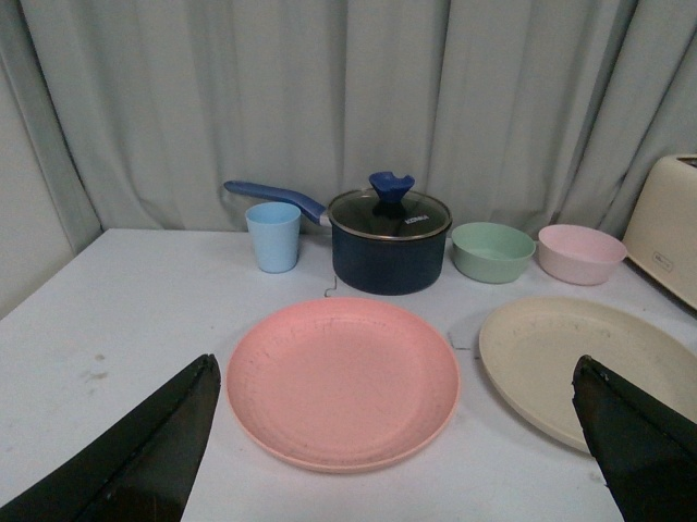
Operator: How far is the spot at pixel (393,92) from me, looking through this camera (mm)?
Robot: 580
Operator: From this vantage point, how far off is the spot at pixel (634,418) (mm)?
Robot: 80
Operator: Which is nearer to us in this shot, the spot at pixel (590,424) or the spot at pixel (381,313)?
Robot: spot at pixel (590,424)
